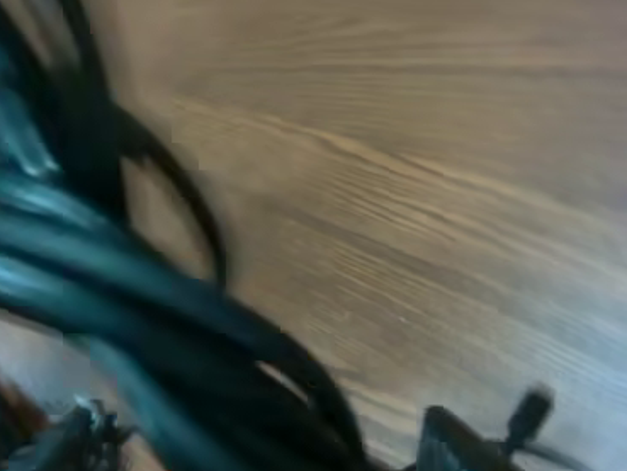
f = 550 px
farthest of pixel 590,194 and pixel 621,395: Pixel 590,194
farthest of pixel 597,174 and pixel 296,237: Pixel 296,237
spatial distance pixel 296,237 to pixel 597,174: 21.9 cm
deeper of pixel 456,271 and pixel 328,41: Pixel 328,41
